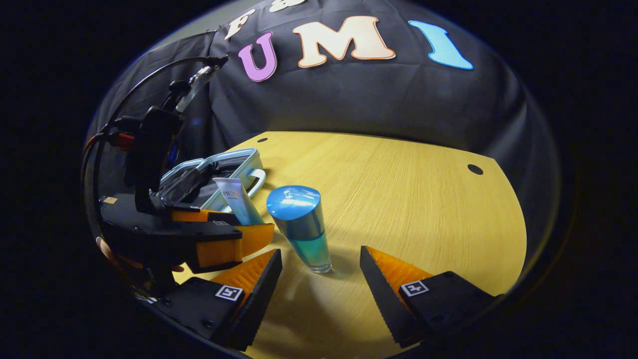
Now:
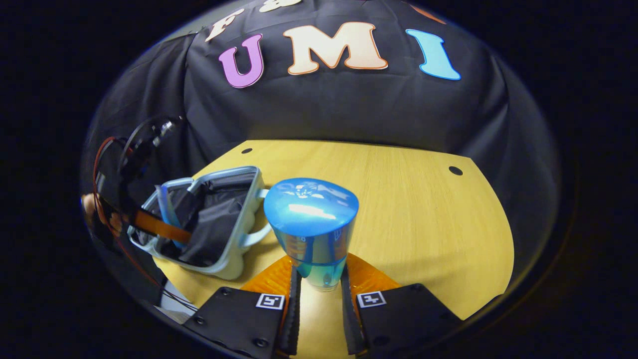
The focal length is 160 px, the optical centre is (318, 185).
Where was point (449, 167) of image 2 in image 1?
[468, 165]
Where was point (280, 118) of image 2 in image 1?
[295, 110]
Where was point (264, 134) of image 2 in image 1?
[282, 126]
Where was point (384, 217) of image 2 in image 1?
[370, 207]
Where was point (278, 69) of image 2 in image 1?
[290, 63]
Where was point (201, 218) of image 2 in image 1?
[201, 193]
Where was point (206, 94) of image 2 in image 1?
[229, 88]
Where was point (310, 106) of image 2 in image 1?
[322, 98]
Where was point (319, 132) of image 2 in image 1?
[331, 124]
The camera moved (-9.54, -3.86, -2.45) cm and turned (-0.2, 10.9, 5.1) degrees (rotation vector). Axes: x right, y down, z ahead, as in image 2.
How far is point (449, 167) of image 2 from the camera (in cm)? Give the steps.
Match in image 1: (468, 165)
Lens distortion: too large to triangulate
Depth ≈ 43.7 cm
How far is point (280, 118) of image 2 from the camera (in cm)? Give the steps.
Match in image 1: (295, 110)
Lens distortion: too large to triangulate
Depth ≈ 66.2 cm
